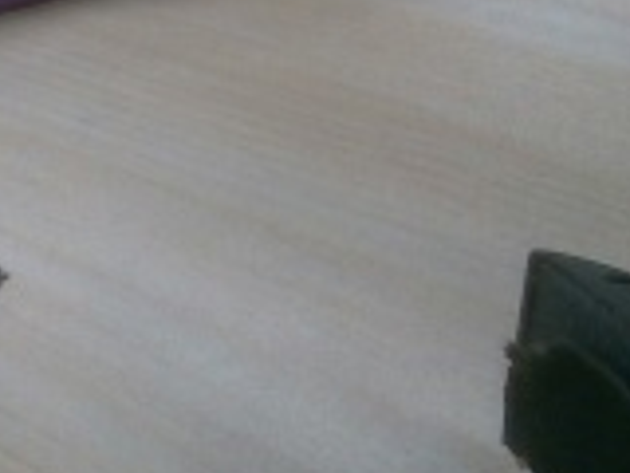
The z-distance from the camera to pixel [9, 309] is 5.7 inches.
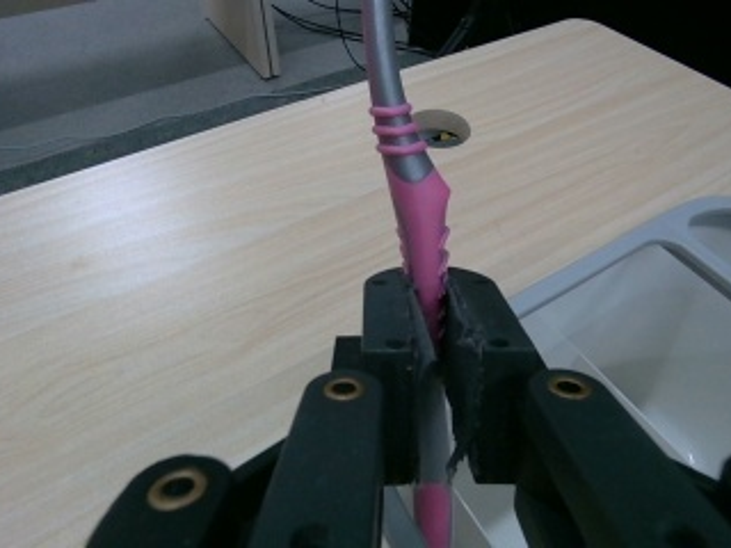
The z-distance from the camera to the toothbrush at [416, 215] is 3.5 inches.
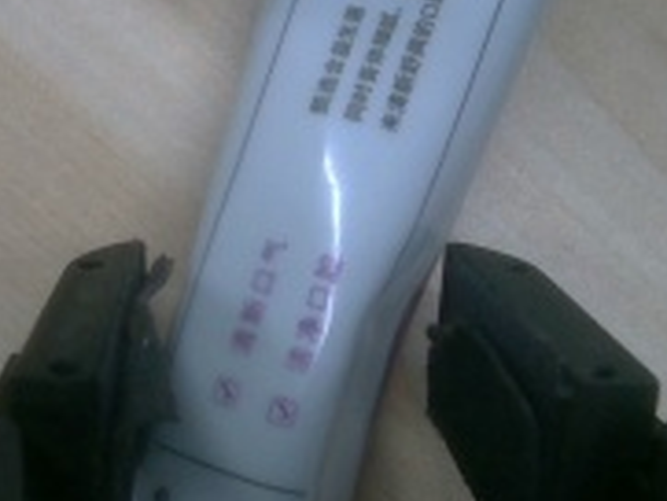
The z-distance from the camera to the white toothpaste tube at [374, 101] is 4.1 inches.
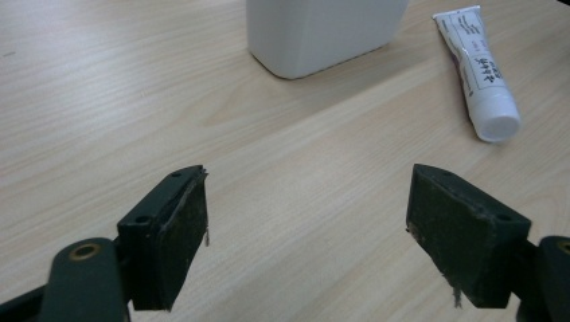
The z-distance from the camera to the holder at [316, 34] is 8.4 inches.
